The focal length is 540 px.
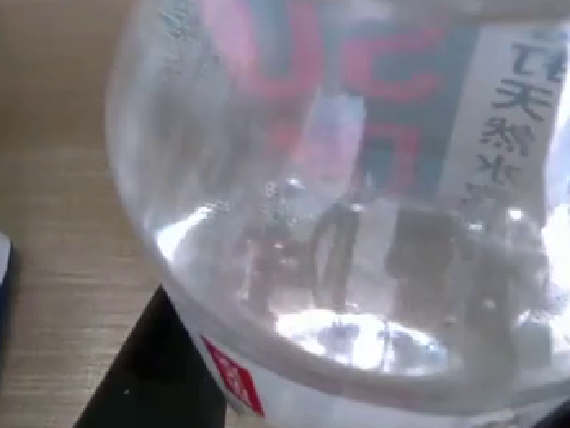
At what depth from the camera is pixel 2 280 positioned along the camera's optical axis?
0.21 metres

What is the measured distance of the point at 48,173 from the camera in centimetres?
25.1

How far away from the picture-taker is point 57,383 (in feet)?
0.66

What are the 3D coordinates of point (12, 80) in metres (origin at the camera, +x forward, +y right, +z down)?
(0.288, -0.141, -0.069)

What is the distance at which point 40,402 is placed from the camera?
19.7 centimetres

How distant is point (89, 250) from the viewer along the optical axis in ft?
0.75

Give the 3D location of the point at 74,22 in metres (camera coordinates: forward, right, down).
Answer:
(0.310, -0.117, -0.107)

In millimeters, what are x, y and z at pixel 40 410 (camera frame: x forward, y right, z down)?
(195, -89, 72)

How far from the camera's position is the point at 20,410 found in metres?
0.20

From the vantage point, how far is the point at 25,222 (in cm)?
23.8

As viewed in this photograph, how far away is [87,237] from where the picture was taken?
0.758 feet

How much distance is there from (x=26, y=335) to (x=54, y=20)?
189mm

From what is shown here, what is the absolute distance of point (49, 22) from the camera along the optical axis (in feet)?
1.02
